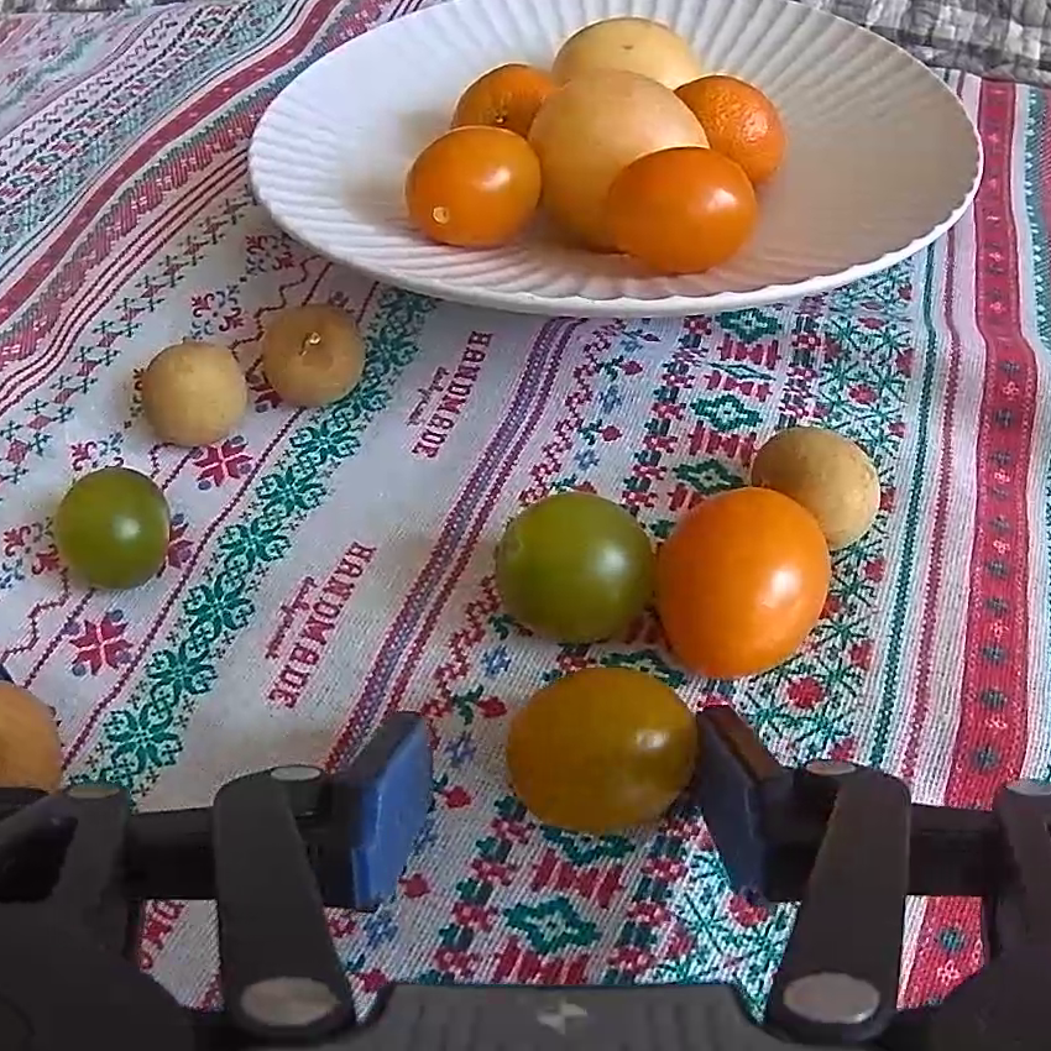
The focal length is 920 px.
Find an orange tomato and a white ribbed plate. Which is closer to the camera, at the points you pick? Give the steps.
Orange tomato: at (740, 574), depth ≈ 16.2 cm
White ribbed plate: at (877, 172), depth ≈ 24.0 cm
Comparison: 16.2 < 24.0
Closer to the camera: orange tomato
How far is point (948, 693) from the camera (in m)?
0.16
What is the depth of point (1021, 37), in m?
0.31
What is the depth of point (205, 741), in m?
0.17
